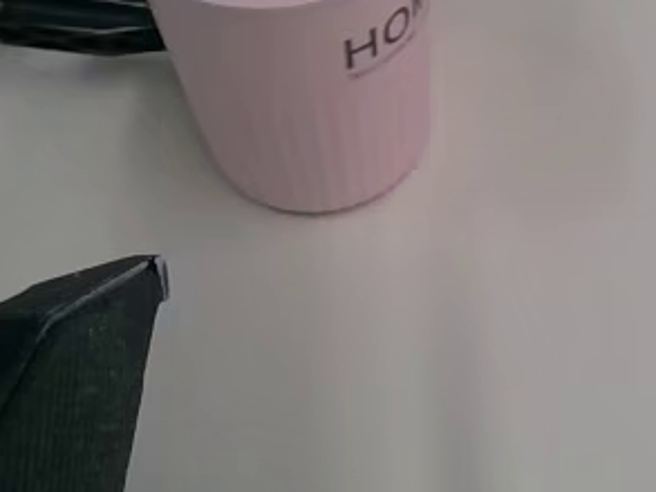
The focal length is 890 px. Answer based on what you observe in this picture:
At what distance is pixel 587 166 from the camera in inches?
11.53

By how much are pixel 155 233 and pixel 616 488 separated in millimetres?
165

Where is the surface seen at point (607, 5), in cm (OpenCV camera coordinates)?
(10.9, -9.4, 33.0)

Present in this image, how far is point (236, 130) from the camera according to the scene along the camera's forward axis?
253mm

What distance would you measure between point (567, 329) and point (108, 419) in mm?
198

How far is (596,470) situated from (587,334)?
0.136 ft

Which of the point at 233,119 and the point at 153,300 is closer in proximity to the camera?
the point at 153,300

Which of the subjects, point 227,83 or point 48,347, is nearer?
point 48,347

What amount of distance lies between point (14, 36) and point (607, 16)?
0.21 meters

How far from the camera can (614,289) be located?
0.27 m

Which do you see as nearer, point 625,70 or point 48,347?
point 48,347

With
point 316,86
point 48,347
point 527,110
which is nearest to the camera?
point 48,347

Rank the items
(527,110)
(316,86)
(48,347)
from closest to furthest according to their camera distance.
1. (48,347)
2. (316,86)
3. (527,110)

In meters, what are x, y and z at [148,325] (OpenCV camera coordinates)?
(-0.020, 0.009, 0.104)

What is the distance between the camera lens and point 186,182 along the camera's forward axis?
12.15 inches

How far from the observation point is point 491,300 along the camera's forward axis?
0.27 meters

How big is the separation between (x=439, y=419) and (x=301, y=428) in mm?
40

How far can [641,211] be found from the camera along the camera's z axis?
281mm

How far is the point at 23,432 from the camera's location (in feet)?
0.24

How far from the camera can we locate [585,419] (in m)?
0.25

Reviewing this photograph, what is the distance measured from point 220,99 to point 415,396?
0.10 meters

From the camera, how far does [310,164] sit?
25.8cm

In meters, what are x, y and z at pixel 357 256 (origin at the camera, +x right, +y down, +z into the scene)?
(0.010, 0.003, 0.287)
